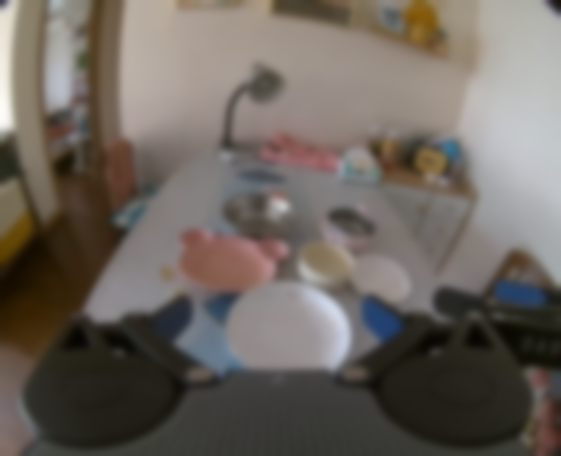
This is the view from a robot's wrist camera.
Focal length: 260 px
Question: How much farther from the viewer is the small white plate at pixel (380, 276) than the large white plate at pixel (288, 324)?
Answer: about 13.5 cm

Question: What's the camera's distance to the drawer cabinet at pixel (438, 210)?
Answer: about 111.1 cm

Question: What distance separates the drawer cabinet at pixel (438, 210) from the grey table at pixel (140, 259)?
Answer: about 125.3 cm

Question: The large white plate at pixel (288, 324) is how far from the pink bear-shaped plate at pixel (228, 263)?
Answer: about 19.3 cm

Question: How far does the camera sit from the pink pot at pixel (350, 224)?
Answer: about 66.4 cm

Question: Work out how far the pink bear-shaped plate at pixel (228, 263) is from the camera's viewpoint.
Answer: about 55.3 cm

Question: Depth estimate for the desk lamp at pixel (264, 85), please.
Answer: about 84.1 cm

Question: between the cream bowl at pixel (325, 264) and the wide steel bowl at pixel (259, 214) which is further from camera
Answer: the wide steel bowl

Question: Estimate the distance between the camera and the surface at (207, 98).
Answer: about 111.7 cm

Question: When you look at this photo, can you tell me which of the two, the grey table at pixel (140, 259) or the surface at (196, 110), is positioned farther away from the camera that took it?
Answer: the surface at (196, 110)

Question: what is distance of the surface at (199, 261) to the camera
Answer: about 53.5 cm

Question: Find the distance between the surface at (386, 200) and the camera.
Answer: about 91.7 cm

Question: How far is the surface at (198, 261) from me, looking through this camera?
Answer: about 53.6 cm

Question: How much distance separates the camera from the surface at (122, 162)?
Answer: about 111.1 cm

